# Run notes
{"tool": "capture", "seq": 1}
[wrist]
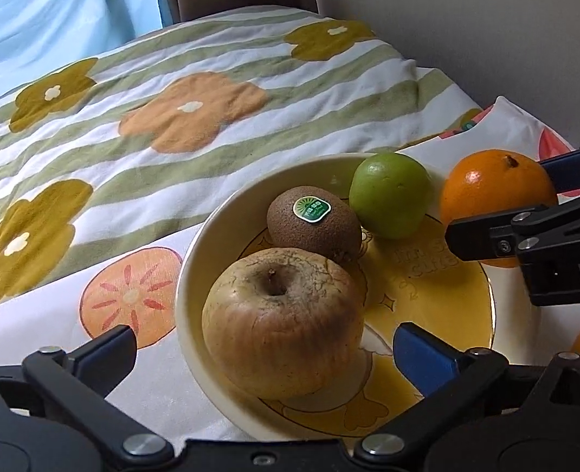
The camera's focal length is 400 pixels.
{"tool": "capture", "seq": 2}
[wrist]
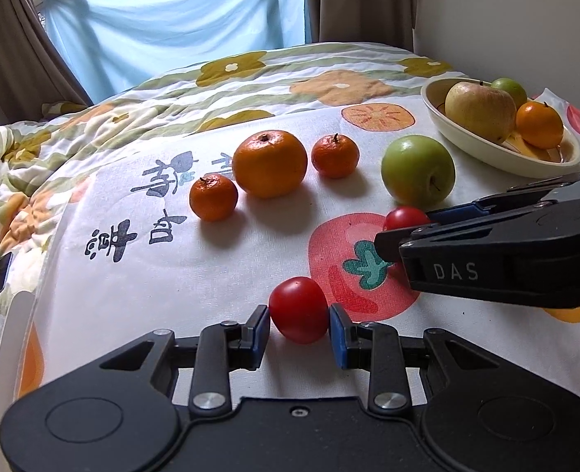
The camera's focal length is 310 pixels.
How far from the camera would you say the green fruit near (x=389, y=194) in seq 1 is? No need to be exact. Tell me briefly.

Somewhere near 0.23 m.

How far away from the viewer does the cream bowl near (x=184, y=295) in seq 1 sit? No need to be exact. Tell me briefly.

Approximately 0.21 m.

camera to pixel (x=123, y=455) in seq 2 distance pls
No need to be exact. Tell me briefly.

Maybe 0.04 m.

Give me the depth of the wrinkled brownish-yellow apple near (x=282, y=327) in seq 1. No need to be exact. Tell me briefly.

0.16 m from the camera.

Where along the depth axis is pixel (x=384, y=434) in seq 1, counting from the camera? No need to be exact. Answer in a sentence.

The depth is 0.06 m.

